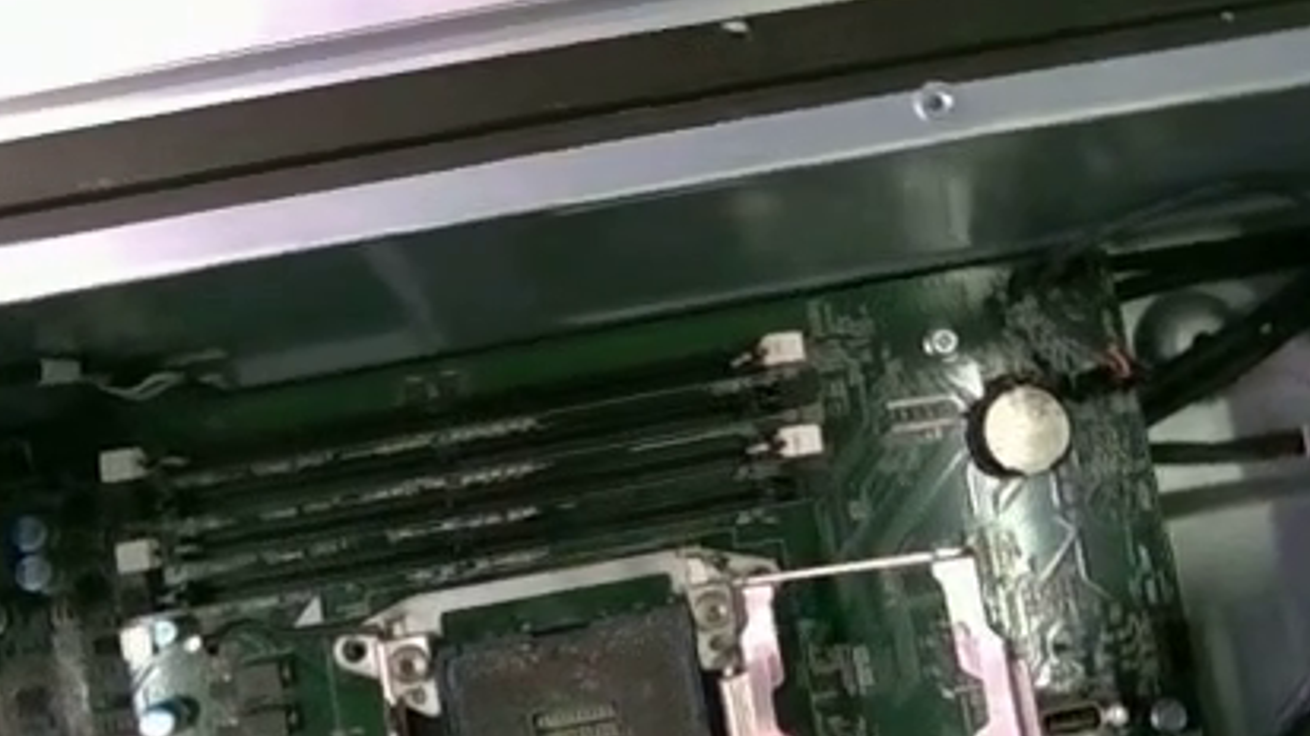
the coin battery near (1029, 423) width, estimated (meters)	0.024
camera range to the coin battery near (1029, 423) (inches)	11.4
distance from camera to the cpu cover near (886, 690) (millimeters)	289
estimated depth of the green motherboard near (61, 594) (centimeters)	28.8
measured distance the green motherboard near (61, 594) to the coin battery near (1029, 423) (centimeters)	22.5
